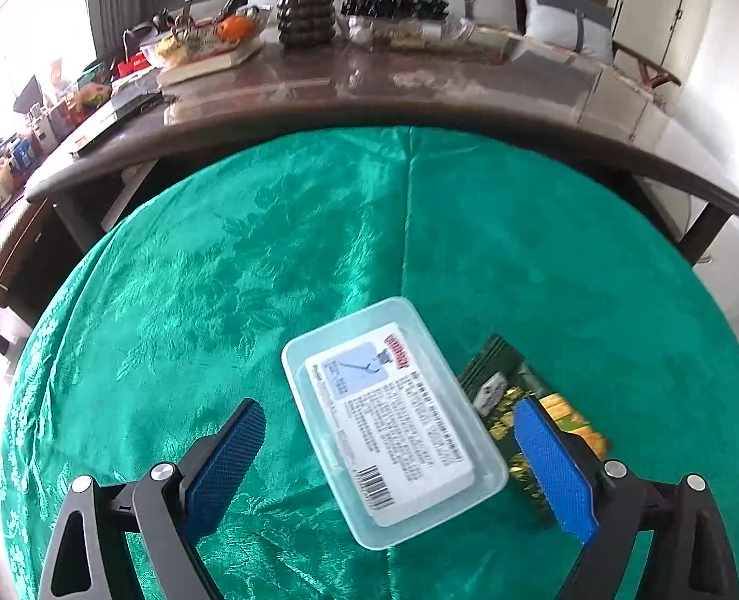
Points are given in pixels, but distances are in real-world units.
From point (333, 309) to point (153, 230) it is 0.176 meters.
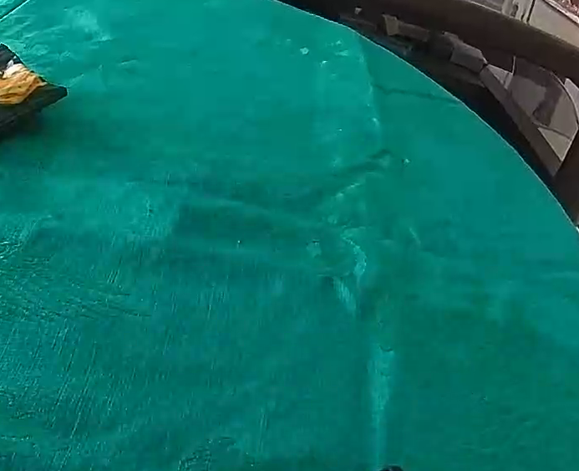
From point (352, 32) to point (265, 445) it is 0.335 meters.
